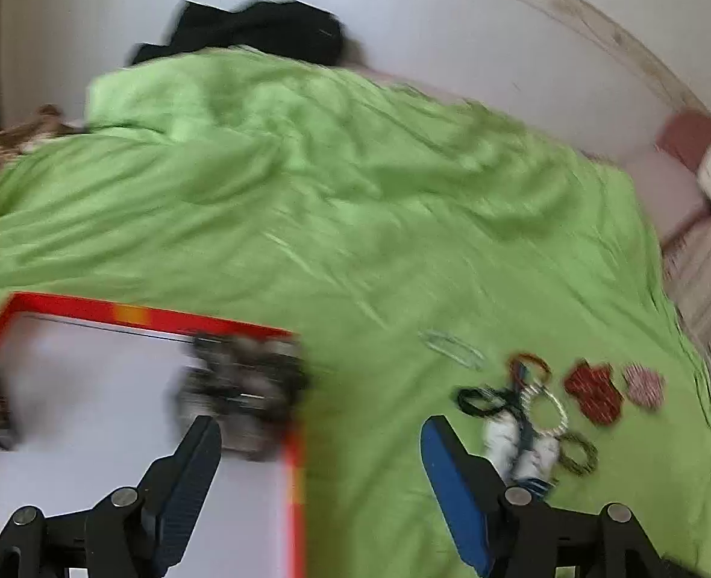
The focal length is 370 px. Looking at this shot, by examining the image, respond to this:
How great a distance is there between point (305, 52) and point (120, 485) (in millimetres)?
693

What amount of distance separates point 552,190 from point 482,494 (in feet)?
2.09

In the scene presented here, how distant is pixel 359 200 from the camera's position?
535 millimetres

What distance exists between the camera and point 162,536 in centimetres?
5.5

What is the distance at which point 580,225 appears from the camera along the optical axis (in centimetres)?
57.9

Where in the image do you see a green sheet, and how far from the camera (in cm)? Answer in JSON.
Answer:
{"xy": [326, 213], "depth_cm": 50.0}

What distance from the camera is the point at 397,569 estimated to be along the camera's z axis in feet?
0.63

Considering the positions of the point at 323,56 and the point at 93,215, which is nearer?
the point at 93,215

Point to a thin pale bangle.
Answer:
[452, 348]

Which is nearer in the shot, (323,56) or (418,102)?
(418,102)

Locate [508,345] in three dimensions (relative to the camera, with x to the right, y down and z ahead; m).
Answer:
(0.180, 0.063, 0.407)

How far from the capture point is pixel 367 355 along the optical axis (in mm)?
336

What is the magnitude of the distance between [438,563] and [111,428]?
24.9 centimetres

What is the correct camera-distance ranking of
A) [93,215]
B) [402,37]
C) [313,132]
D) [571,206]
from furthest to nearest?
[402,37] → [571,206] → [313,132] → [93,215]

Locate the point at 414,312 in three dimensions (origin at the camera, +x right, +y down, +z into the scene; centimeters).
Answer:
(6.4, 2.5, 39.8)

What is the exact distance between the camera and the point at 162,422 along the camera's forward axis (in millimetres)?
219

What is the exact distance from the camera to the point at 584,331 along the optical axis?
0.48 meters

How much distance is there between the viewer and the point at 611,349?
0.46 m

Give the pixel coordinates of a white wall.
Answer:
(446, 14)

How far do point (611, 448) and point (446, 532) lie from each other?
0.25 metres
